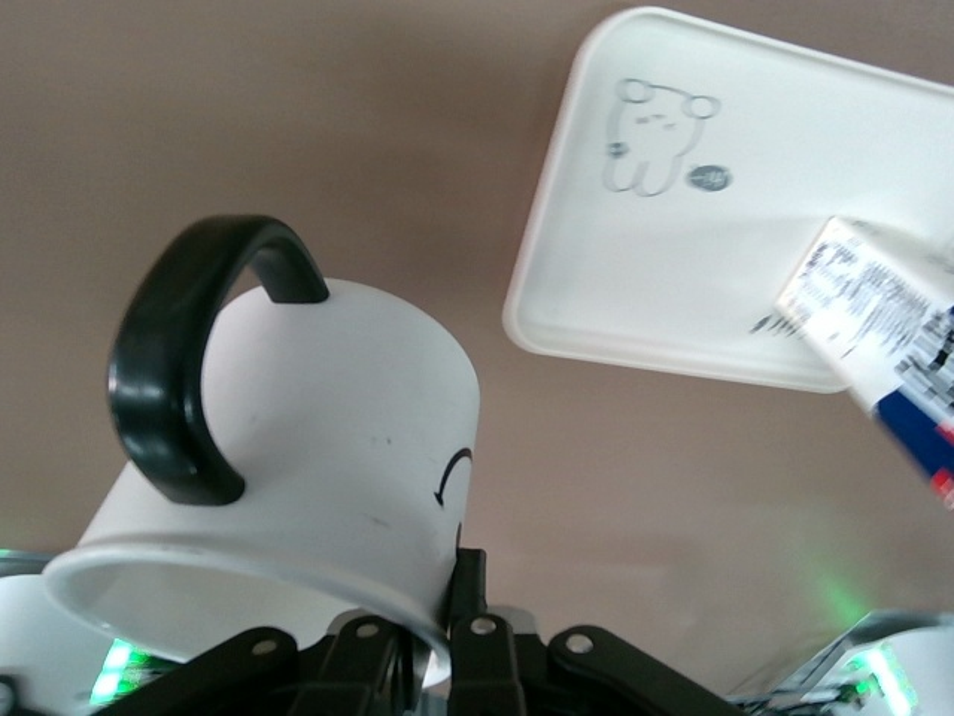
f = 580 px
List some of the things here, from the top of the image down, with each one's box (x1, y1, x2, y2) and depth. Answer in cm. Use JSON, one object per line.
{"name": "white plastic tray", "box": [504, 7, 954, 392], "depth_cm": 34.7}
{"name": "white and blue box", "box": [777, 218, 954, 510], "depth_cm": 33.8}

